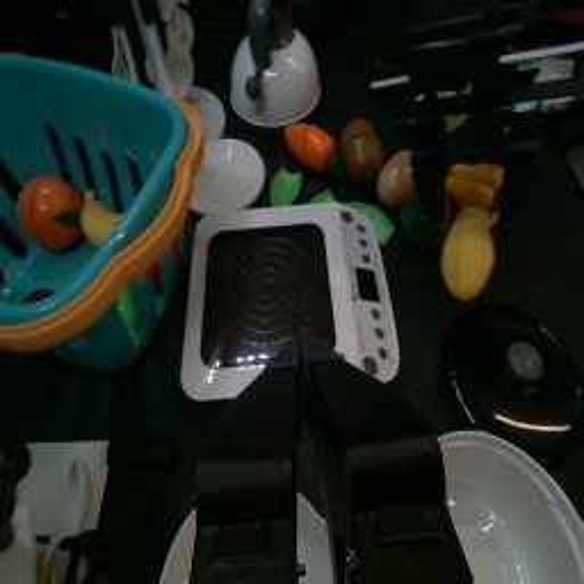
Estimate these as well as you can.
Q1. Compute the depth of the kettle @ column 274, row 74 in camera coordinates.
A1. 16.5 inches

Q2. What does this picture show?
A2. A black gripper is over a dark surface with toy kitchen items, including a white toy cooktop, a kettle, a teal basket, play food and a white pot.

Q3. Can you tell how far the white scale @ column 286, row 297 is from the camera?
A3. 12.2 inches

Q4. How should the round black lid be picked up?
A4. Grasp it by the knob in the middle and lift it straight up.

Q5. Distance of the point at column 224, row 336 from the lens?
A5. 11.6 inches

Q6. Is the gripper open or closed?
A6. It looks closed.

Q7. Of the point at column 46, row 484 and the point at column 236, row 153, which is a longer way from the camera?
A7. the point at column 236, row 153

